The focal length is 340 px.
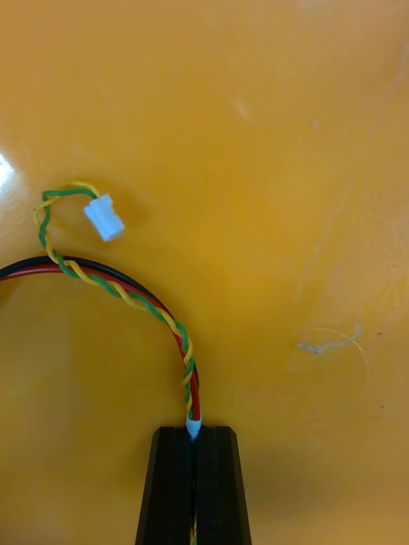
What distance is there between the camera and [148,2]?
0.062m

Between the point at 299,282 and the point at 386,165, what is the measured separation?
31 mm

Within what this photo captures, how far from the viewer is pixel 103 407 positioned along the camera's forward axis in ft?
0.309

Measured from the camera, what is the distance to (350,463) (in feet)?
0.331

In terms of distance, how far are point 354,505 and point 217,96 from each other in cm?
12.3

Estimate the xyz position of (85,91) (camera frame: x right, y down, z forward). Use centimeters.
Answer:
(-2.4, -3.6, 6.7)

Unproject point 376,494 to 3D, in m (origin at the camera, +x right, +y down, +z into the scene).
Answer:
(0.053, 0.068, 0.105)

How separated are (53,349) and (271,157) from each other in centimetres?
7.1

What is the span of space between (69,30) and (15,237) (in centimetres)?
4.4

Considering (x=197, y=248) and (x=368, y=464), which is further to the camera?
(x=368, y=464)

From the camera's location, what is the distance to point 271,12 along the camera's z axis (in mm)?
63

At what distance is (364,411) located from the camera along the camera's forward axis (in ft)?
0.311

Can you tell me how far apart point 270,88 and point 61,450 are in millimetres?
110

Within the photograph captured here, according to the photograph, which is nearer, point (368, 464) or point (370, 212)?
point (370, 212)

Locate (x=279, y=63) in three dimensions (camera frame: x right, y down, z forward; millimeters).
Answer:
(14, -41, 66)

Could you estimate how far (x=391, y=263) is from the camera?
0.080 m

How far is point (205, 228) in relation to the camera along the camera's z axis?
7.7 cm

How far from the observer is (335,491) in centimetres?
10.4

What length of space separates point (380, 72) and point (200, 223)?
0.046 m

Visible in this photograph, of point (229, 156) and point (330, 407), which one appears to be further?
point (330, 407)

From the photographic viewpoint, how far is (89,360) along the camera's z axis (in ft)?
0.292
